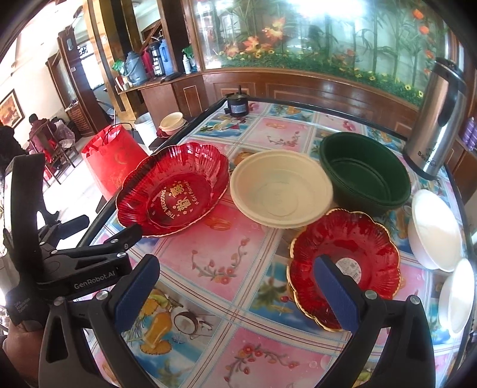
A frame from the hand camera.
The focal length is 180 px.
proximity winner the smaller red plate at (x=343, y=263) vs the cream bowl at (x=280, y=191): smaller red plate
the cream bowl at (x=280, y=191) width (meters): 0.139
the dark green bowl at (x=367, y=176) camera distance (meters): 0.286
far object the table at (x=238, y=248) vs the large red scalloped plate at (x=173, y=191): large red scalloped plate
